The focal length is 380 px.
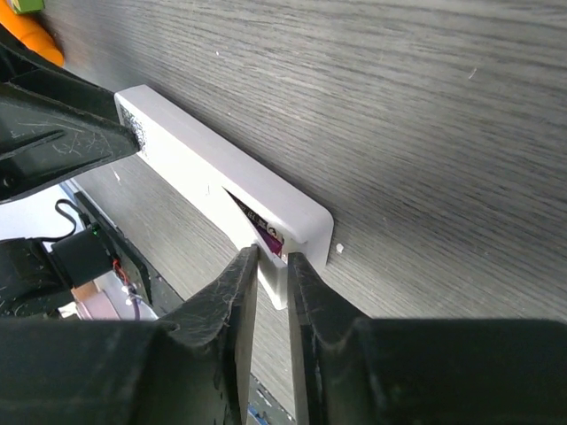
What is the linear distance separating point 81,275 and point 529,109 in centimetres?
48.7

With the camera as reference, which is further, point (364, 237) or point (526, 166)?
point (364, 237)

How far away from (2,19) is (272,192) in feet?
1.050

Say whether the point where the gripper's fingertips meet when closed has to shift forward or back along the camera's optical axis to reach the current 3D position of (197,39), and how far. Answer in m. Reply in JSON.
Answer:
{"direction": "forward", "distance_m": 0.019}

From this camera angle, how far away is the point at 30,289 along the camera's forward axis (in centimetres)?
40.3

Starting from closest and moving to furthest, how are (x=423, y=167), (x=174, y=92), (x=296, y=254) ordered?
(x=423, y=167) < (x=296, y=254) < (x=174, y=92)

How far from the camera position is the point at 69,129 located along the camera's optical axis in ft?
0.647

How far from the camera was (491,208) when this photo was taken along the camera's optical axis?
4.01 inches

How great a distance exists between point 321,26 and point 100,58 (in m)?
0.210

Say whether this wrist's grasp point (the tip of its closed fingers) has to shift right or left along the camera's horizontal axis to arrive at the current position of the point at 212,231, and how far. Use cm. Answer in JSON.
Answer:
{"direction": "left", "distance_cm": 4.2}

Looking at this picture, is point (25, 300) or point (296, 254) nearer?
point (296, 254)

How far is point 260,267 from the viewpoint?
161mm

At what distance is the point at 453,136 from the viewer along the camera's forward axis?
10.1 cm

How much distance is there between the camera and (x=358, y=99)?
0.119m

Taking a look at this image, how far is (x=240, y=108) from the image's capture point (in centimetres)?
16.7

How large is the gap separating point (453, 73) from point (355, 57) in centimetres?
3.0

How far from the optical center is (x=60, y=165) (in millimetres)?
212

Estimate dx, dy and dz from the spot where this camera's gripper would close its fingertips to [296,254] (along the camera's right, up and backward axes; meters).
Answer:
(0.009, 0.003, 0.014)

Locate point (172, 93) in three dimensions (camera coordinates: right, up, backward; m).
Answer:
(-0.060, 0.065, -0.207)

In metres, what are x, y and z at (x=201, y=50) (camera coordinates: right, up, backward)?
(-0.037, 0.072, -0.170)

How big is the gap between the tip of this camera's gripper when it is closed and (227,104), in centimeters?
7.4

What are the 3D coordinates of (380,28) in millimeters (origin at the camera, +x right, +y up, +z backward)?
(26, 50, -103)

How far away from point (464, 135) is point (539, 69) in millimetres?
22

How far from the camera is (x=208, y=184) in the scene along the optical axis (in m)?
0.172

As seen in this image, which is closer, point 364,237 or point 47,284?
point 364,237

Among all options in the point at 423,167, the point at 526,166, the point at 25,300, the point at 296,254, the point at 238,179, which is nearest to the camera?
the point at 526,166

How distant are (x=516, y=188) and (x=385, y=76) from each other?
46 mm
